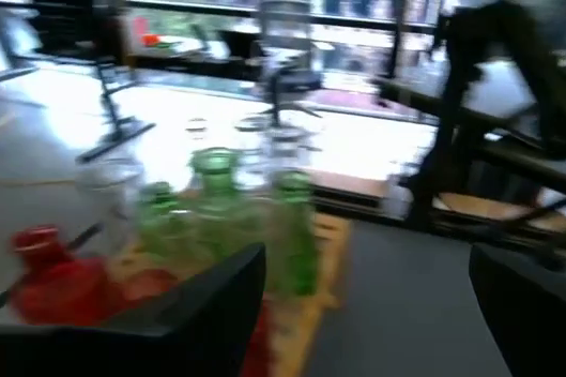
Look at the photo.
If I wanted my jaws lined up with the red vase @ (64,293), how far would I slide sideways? The side-to-side move that centers the gripper on the red vase @ (64,293) is 19.9 centimeters to the left.
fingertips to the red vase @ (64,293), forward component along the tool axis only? The approach depth from the fingertips to the red vase @ (64,293) is about 10.4 centimeters.
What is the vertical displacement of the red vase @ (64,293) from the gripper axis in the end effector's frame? Viewed through the wrist-mounted camera, the red vase @ (64,293) is displaced vertically from the gripper's boresight by 9.0 centimeters down.
